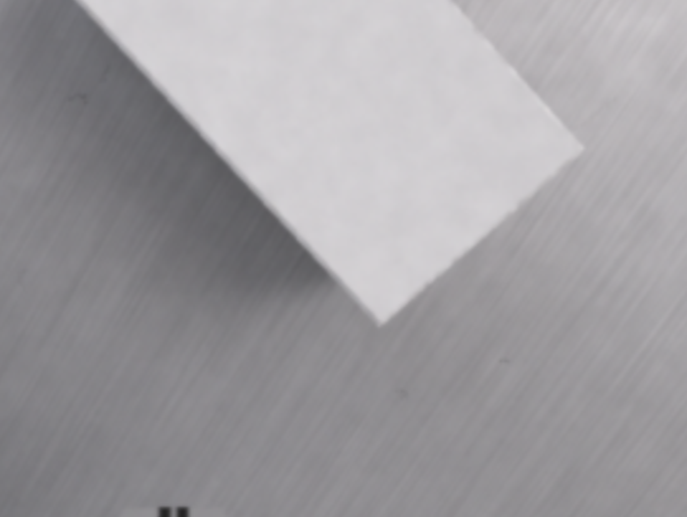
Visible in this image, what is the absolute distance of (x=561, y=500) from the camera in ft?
0.618

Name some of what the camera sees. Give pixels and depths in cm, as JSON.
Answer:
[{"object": "block", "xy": [285, 19], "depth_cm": 12.4}]

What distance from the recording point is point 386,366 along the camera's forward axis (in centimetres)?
18.0

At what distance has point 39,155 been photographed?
0.166 metres

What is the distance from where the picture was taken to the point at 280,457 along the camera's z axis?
181 mm

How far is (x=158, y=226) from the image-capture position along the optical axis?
171 millimetres

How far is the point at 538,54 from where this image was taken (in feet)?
0.573
